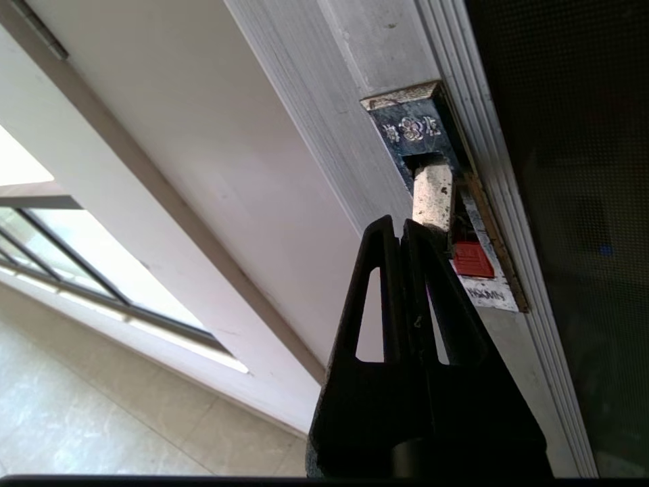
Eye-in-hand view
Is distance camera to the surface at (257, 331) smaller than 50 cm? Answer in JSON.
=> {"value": false}
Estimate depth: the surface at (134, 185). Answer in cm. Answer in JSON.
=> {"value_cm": 78.5}
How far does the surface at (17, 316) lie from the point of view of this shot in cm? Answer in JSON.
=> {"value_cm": 416.8}
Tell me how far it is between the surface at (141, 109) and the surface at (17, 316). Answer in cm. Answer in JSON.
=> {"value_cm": 440.5}
